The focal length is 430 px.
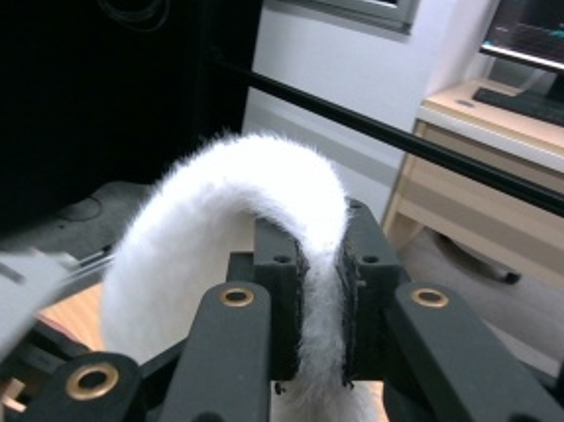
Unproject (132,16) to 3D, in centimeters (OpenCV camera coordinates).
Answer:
(-48.7, -63.5, 136.2)

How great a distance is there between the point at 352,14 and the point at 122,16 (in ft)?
2.398

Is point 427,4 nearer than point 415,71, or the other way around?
point 427,4

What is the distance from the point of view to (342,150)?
1.568m

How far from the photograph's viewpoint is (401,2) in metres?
1.222

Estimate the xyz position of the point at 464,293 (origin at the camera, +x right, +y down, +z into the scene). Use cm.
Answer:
(72.4, 32.7, 171.4)

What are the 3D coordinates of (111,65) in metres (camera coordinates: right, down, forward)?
(-0.580, -0.493, 1.419)

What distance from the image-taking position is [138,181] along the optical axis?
1837 millimetres

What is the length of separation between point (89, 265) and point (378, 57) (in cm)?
121.8

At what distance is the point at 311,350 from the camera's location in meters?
0.087

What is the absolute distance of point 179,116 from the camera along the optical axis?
155.9 centimetres

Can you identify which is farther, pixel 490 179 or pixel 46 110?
pixel 46 110

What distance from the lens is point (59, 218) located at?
1.699 metres

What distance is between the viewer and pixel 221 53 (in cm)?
139.0

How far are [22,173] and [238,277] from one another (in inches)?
61.59

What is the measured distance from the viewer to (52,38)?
1220 mm

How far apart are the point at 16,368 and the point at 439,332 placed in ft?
0.754

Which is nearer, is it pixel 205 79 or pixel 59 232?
pixel 205 79

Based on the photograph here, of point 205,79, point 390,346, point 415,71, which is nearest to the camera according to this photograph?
point 390,346

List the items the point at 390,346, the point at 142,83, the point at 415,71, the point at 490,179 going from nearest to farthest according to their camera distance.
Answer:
the point at 390,346, the point at 490,179, the point at 415,71, the point at 142,83

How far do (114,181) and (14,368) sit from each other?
5.373 ft

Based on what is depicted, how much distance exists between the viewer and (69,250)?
156.4 cm

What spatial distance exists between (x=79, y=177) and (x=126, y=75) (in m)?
0.421
